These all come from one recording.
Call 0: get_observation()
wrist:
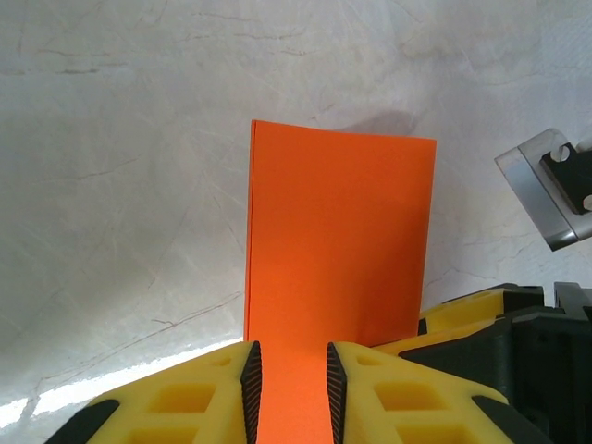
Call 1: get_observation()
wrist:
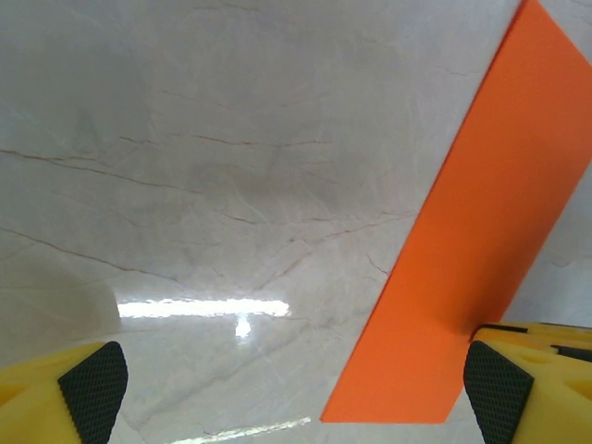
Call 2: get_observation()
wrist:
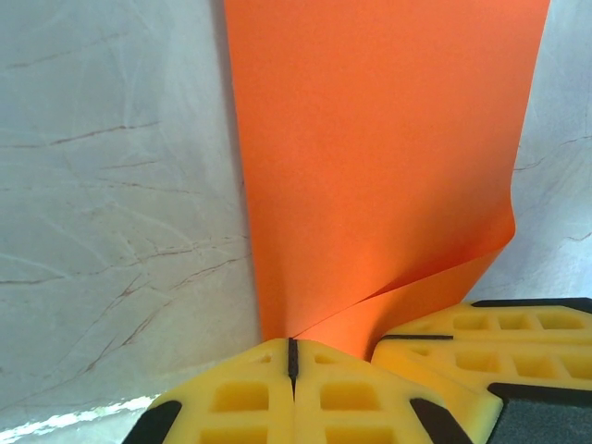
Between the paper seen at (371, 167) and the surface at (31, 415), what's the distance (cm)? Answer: 9.1
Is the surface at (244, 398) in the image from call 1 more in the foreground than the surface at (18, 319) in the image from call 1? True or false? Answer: False
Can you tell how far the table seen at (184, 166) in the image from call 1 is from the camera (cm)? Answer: 9.9
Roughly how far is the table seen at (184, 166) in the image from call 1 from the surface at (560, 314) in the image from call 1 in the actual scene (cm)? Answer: 26.3
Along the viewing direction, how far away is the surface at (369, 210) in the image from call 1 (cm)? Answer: 13.4
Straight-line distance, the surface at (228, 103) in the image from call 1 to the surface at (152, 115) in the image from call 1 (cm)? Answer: 2.0
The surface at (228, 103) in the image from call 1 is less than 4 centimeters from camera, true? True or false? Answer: False
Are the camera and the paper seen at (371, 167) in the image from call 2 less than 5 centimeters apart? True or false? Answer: False
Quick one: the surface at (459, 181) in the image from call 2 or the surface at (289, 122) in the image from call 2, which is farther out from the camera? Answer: surface at (459, 181) in the image from call 2
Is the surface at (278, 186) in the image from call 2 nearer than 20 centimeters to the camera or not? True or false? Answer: True
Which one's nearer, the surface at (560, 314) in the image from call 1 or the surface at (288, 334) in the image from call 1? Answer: surface at (288, 334) in the image from call 1
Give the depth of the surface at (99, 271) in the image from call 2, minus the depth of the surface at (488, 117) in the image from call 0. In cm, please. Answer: -15.3
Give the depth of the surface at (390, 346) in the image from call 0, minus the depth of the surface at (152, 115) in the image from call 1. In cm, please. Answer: 7.0
